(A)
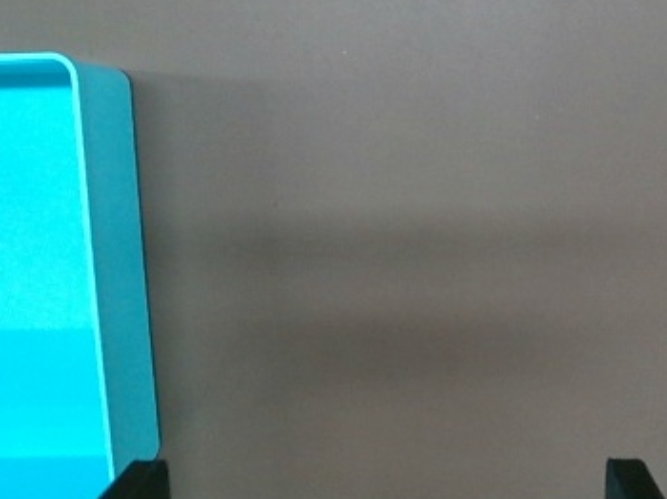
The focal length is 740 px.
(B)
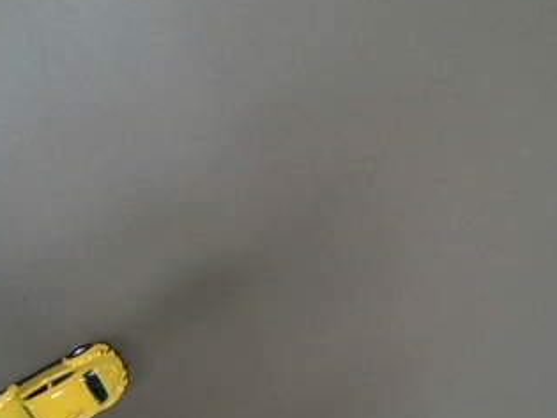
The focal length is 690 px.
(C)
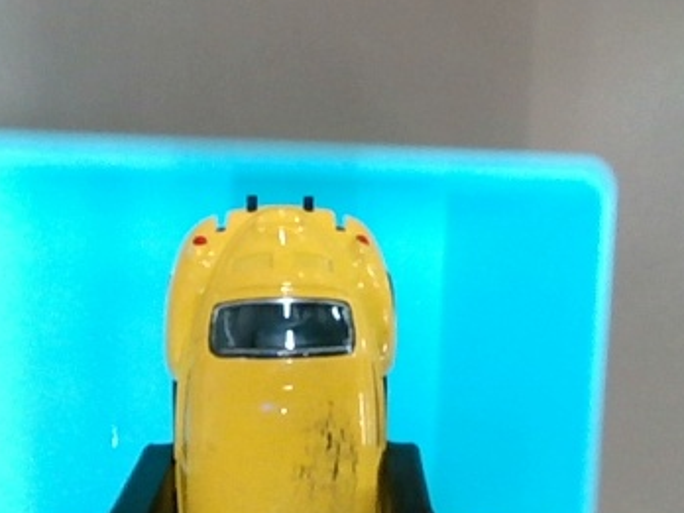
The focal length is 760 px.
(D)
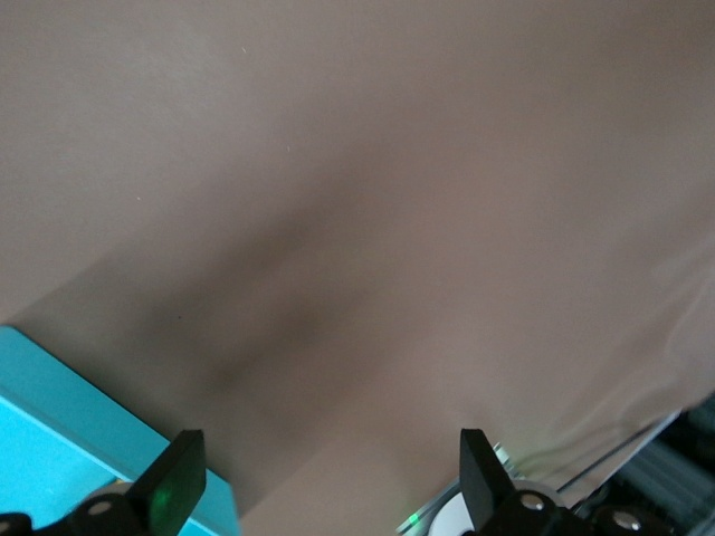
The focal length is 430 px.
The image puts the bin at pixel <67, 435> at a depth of 32.9 centimeters.
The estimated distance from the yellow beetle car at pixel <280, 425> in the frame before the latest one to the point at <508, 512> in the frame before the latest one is 22.8 centimeters.
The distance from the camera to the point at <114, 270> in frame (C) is 30.5 centimeters.
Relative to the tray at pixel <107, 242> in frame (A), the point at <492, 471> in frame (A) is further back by 9.4 centimeters.
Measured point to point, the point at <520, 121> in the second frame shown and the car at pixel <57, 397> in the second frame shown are 39.3 centimeters apart.
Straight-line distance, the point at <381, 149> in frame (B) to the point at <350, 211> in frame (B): 4.9 centimeters.
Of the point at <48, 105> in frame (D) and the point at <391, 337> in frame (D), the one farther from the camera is the point at <391, 337> in frame (D).
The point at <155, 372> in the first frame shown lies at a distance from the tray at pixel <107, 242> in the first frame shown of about 14.7 centimeters.
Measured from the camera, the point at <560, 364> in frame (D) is 64.3 centimeters away.
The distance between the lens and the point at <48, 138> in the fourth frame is 36.2 centimeters.
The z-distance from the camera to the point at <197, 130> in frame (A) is 55.2 centimeters.
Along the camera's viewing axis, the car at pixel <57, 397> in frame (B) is 44.9 centimeters out.
